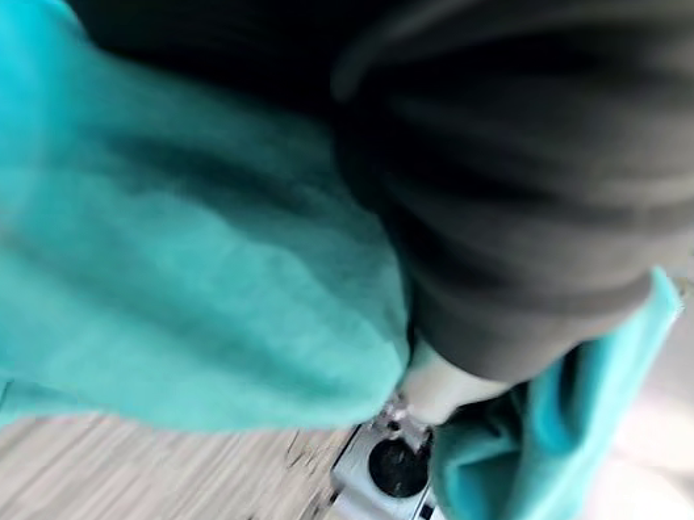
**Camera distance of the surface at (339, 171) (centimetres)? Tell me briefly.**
Estimated at 9.1cm.

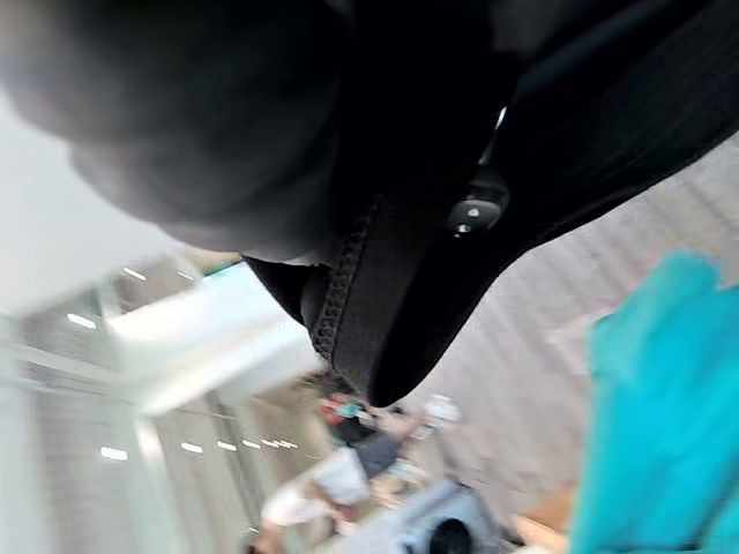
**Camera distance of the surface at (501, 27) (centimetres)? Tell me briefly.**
Estimated at 7.0cm.

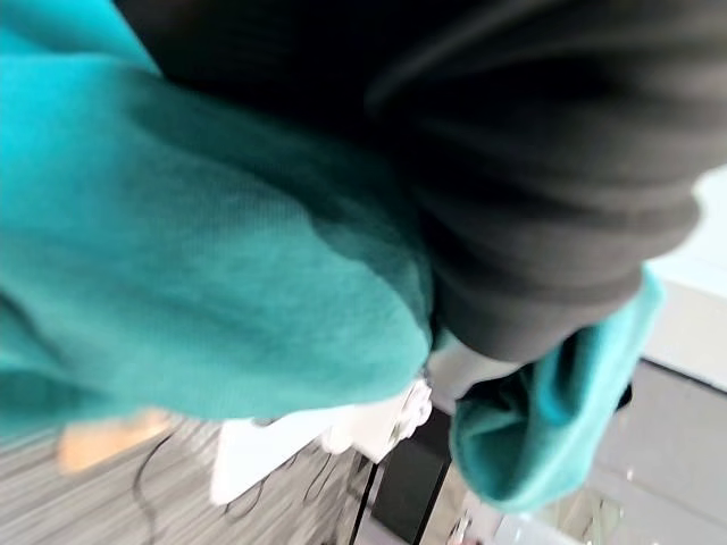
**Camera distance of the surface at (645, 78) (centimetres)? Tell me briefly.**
Estimated at 6.5cm.

